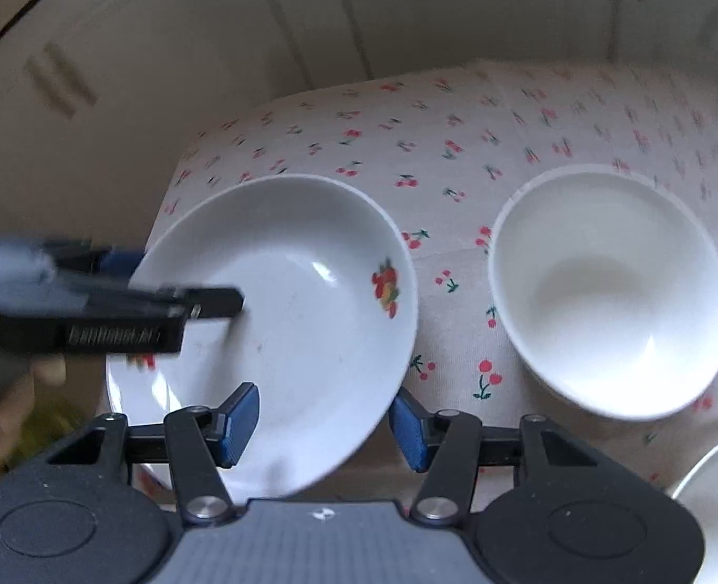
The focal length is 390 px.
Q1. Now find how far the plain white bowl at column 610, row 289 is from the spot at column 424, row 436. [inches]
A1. about 5.7 in

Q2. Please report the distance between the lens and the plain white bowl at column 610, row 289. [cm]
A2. about 17.7 cm

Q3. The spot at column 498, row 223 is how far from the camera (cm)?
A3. about 15.0 cm

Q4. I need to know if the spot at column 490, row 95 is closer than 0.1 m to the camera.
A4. no

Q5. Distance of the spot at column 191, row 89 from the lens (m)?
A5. about 0.494 m

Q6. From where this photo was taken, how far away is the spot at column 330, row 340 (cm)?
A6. about 20.5 cm

